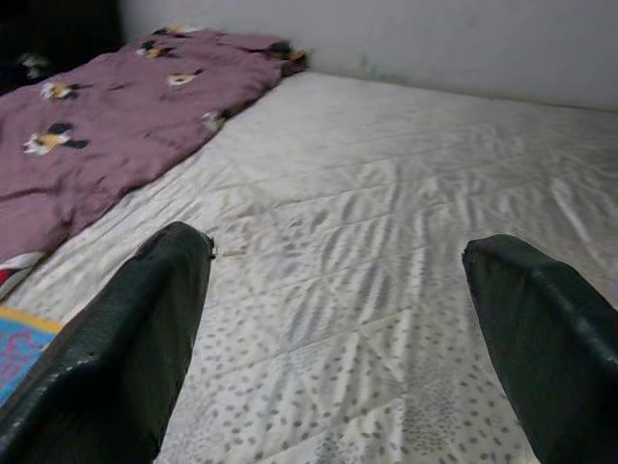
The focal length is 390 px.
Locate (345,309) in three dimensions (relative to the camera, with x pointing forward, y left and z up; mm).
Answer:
(515, -47, -106)

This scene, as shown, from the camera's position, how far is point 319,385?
0.427 metres

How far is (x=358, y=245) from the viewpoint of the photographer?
624mm

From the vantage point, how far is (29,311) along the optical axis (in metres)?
0.493

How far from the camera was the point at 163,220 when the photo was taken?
0.655 meters

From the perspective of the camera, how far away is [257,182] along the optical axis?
30.31 inches

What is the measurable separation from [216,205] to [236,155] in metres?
0.197

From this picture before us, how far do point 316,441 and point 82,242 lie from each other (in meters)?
0.454

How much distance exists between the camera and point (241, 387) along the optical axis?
0.421 metres

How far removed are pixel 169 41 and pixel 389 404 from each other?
4.544 ft

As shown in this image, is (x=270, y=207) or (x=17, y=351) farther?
(x=270, y=207)

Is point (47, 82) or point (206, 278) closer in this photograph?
point (206, 278)

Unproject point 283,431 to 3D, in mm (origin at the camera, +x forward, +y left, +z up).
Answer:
(385, 25, -197)

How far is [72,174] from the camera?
2.374ft

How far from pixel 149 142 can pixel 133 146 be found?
3.2cm

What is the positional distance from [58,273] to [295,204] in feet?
1.231

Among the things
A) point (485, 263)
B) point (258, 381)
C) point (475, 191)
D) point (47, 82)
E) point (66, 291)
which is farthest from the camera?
point (47, 82)

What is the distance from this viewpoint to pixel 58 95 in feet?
3.433

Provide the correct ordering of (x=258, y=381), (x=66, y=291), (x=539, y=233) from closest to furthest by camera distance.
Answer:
(x=258, y=381) < (x=66, y=291) < (x=539, y=233)

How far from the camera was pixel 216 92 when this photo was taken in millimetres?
1076

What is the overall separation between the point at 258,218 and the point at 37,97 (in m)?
0.783

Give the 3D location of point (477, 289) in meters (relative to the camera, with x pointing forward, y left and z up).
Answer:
(0.100, -0.042, -0.016)

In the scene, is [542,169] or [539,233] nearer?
[539,233]
